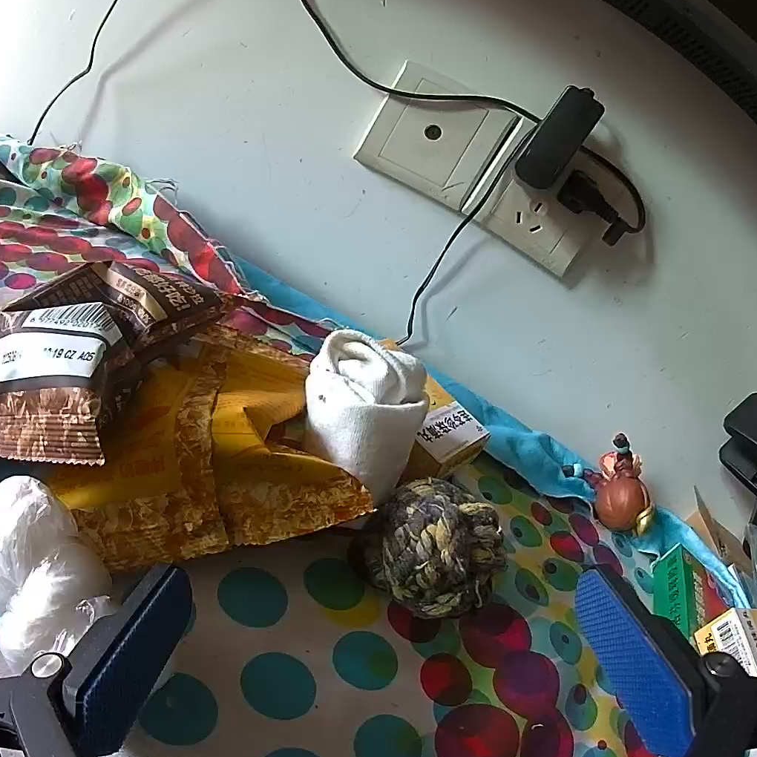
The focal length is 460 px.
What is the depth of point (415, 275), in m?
0.323
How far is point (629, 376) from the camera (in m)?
0.326
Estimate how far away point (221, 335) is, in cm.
21.3
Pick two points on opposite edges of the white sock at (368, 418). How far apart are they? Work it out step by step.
Physical size ≈ 4.7 cm
Edge pixels: (305, 389), (414, 439)
Apparent size = √((414 − 305)² + (439 − 389)²) = 120 px
